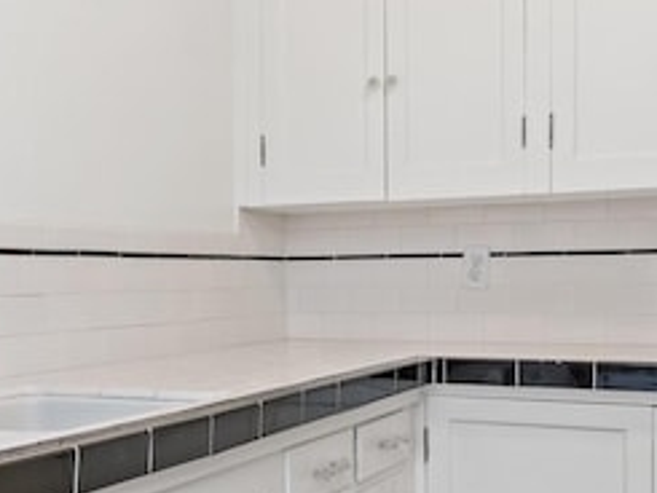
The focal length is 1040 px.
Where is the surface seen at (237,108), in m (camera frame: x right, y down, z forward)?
(-0.26, -0.39, 2.89)

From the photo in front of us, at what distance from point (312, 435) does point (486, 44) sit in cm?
124

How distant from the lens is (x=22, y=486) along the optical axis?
106 centimetres

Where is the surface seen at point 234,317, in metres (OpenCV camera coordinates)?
(-0.26, 0.20, 2.84)

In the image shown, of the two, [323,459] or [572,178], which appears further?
[572,178]

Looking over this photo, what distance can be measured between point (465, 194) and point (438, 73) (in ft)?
1.05

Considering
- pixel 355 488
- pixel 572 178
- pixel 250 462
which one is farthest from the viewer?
pixel 572 178

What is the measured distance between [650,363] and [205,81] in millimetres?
1306

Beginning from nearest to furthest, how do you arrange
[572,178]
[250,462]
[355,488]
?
[250,462], [355,488], [572,178]

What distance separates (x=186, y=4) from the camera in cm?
264

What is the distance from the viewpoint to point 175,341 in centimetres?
252

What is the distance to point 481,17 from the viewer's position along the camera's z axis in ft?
8.75

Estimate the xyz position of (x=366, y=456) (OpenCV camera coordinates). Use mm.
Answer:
(73, 430, 2130)

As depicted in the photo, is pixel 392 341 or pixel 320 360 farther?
pixel 392 341

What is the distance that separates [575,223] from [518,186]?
0.31 meters

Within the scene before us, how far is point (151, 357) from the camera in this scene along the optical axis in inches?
94.1

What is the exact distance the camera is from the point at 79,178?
2180 millimetres

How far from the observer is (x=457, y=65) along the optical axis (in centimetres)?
269

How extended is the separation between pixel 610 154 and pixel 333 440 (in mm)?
1066

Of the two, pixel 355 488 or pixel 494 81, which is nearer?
pixel 355 488

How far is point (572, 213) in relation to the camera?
9.43 feet

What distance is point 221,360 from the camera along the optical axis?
233 centimetres

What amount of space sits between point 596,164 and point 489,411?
660 mm
